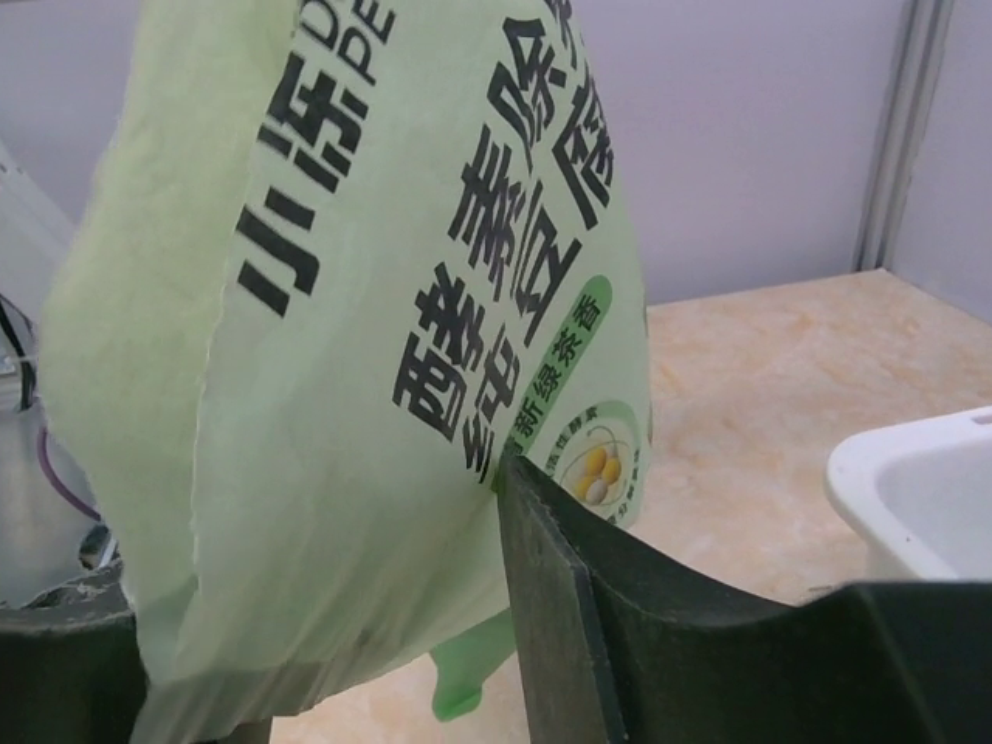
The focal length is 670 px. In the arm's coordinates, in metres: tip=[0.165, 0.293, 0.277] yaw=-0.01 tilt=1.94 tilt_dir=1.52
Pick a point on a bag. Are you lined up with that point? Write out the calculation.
Bag: at (386, 310)
Where the gripper would land if lowered straight down: below the picture
Error right in the picture ~ 0.002 m
Error up in the picture ~ -0.029 m, after correcting for the viewing angle (in raw pixels, the point is above the landing spot)
Picture right, in the arm's axes = (cos(yaw), sin(yaw)) = (cos(-0.01), sin(-0.01)) = (1.000, -0.010)
Picture up, in the arm's axes = (-sin(yaw), cos(yaw)) = (0.010, 1.000)
Move = error right * picture right + error up * picture up = 0.002 * (1.000, -0.010) + (-0.029) * (0.010, 1.000) = (0.002, -0.029) m
New position = tip + move = (0.165, 0.293) + (0.002, -0.029) = (0.167, 0.264) m
Length of the move = sqrt(0.002**2 + (-0.029)**2) = 0.029 m
Lined up (within 0.02 m)? 0.029 >= 0.02, so no
